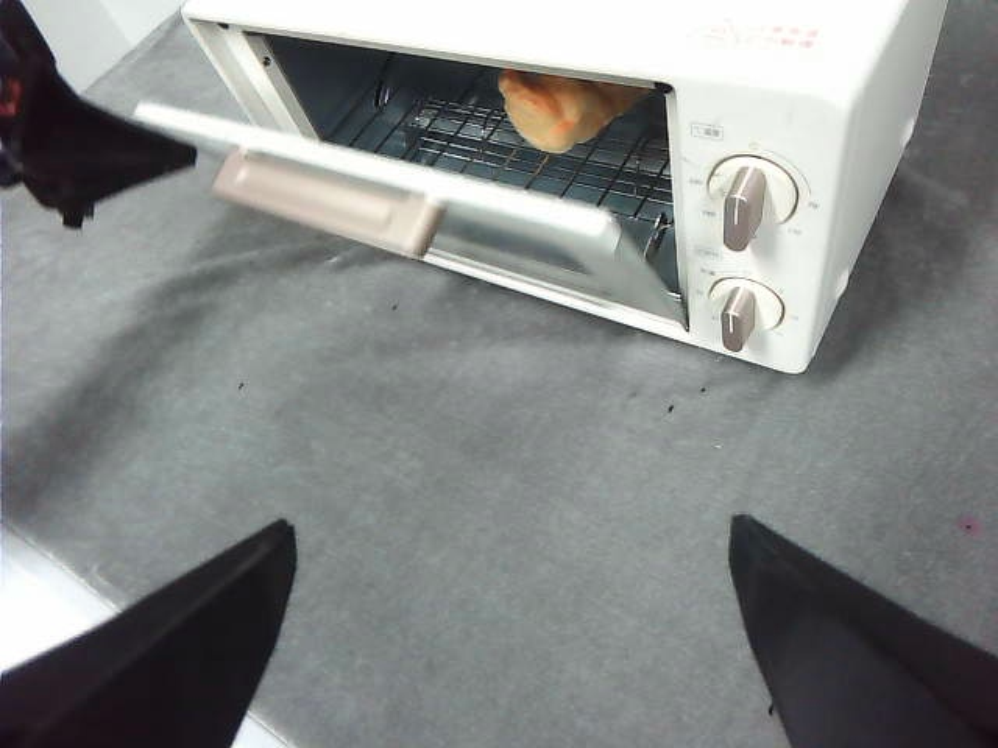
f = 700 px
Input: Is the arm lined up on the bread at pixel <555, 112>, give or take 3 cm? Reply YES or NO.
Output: NO
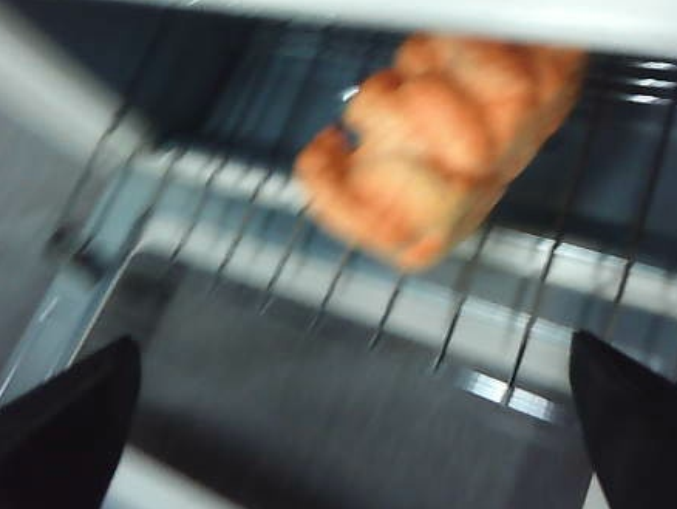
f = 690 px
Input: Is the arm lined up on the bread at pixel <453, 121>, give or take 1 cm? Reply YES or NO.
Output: NO
